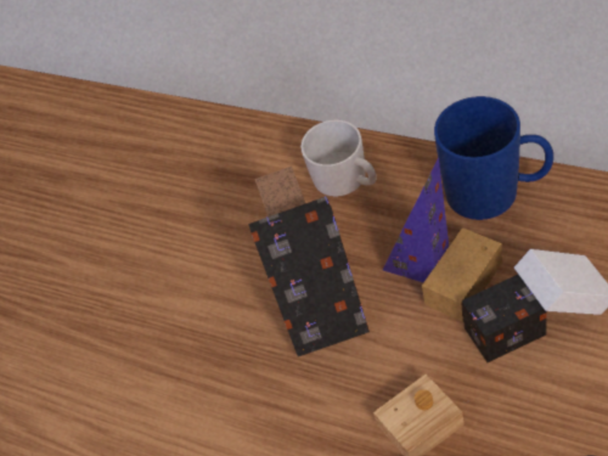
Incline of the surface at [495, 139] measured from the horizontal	87°
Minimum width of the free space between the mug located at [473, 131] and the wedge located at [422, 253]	5.7 centimeters
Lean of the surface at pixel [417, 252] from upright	0°
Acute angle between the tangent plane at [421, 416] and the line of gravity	89°
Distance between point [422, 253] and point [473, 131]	18.4 centimeters
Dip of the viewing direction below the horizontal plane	52°
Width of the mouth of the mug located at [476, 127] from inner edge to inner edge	8.9 centimeters
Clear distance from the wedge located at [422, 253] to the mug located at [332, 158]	8.5 centimeters
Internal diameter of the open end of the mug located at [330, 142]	7.1 centimeters
